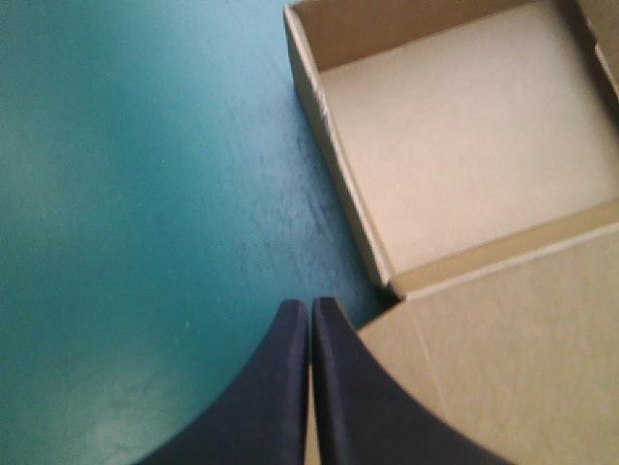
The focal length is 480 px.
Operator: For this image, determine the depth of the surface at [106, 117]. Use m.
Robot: 0.392 m
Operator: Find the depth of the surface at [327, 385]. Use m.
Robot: 0.082 m
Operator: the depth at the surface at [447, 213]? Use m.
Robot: 0.369 m
